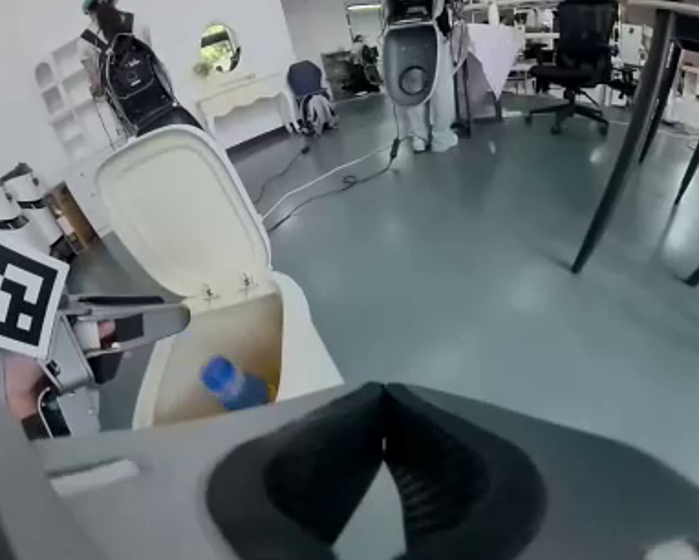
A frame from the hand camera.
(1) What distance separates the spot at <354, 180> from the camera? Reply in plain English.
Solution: In this image, the depth of the spot at <354, 180> is roughly 5 feet.
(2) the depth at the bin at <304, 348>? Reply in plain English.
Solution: Relative to the camera, the bin at <304, 348> sits at a depth of 1 foot.
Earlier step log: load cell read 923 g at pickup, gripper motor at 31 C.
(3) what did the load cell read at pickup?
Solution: 923 g
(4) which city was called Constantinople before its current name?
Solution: Istanbul
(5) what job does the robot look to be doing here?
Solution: throwing away a bottle
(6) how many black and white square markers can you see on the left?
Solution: one
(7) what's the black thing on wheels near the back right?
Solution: an office chair
